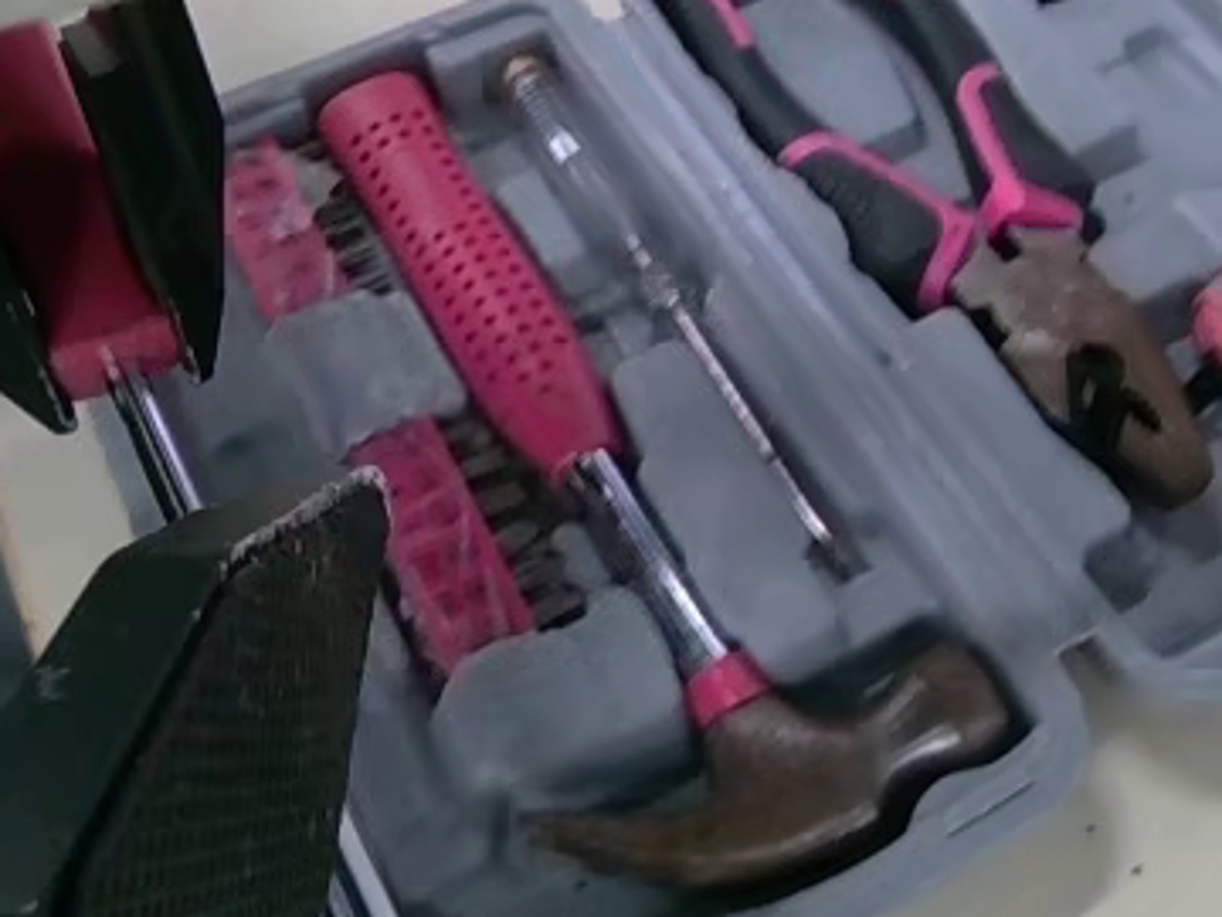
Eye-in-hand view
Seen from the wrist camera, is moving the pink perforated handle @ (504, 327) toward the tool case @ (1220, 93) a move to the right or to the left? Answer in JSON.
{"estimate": "right"}
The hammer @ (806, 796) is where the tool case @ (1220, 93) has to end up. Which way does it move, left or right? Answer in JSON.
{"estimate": "left"}
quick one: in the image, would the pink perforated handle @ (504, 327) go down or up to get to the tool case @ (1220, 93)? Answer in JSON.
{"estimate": "up"}
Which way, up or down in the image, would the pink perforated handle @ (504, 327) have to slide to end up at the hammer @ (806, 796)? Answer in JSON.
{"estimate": "down"}
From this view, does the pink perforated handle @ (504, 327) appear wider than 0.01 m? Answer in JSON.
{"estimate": true}
